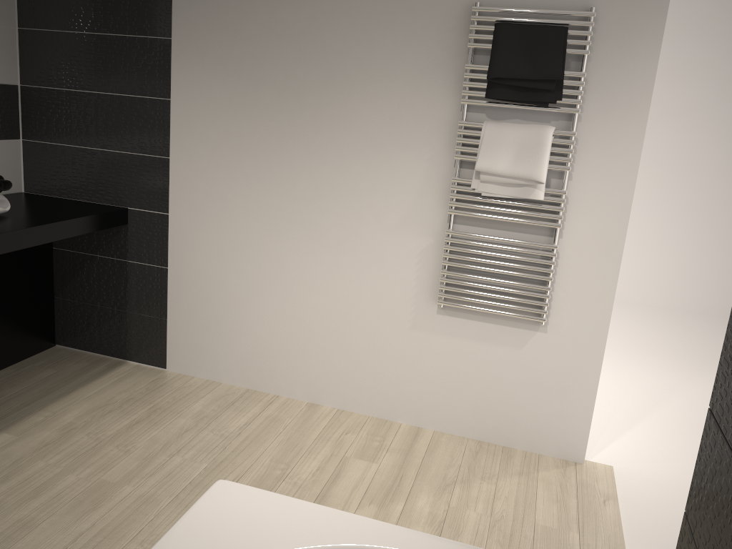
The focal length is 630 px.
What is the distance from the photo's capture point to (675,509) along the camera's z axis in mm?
2549

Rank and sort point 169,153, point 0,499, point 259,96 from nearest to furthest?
point 0,499, point 259,96, point 169,153

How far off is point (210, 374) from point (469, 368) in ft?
4.42

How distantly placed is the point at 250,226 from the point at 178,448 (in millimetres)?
1056

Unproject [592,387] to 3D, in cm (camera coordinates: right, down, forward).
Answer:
(98, 58, 274)

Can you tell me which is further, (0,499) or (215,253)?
(215,253)

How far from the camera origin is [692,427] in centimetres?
327

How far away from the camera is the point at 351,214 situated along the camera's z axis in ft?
9.51

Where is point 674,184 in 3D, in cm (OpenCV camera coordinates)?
(254, -57, 522)

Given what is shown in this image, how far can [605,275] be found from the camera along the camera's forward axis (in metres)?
2.63

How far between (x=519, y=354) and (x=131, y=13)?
2.40 metres

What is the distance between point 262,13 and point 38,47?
1.25 metres

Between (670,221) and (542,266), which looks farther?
(670,221)

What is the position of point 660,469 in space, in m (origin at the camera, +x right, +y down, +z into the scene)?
(1.32, 0.97, 2.84)

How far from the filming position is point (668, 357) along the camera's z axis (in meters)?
4.24

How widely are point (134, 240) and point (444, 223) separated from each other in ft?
5.29

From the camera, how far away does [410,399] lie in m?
3.00

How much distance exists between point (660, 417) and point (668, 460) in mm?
475

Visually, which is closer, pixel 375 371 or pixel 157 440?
pixel 157 440

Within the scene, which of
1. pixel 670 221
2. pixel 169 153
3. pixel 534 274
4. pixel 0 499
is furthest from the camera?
pixel 670 221

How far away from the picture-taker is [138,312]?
11.0ft

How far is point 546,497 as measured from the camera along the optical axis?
8.34 ft

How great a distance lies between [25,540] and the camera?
2052 millimetres
